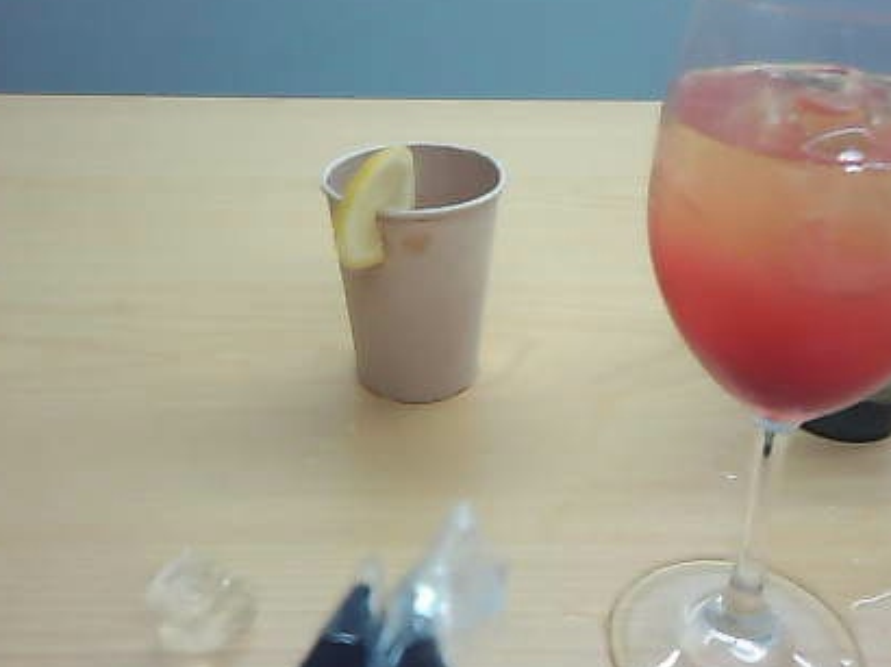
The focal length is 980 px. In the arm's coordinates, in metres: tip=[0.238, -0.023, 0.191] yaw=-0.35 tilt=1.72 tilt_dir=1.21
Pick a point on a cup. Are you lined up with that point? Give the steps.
Cup: pixel (411, 305)
Where the gripper would land if lowered straight down: below the picture
Offset right in the picture: about -0.020 m
Offset up in the picture: about 0.280 m
Picture right, in the arm's axes = (cos(yaw), sin(yaw)) = (cos(-0.35), sin(-0.35)) = (0.939, -0.343)
Picture up, in the arm's axes = (-sin(yaw), cos(yaw)) = (0.343, 0.939)
Move = offset right * picture right + offset up * picture up = -0.020 * (0.939, -0.343) + 0.280 * (0.343, 0.939) = (0.077, 0.270) m
Goal = tip + move = (0.238, -0.023) + (0.077, 0.270) = (0.315, 0.247) m
Length of the move = sqrt(0.077^2 + 0.270^2) = 0.281 m
Lined up (within 0.02 m)? 0.281 >= 0.02, so no
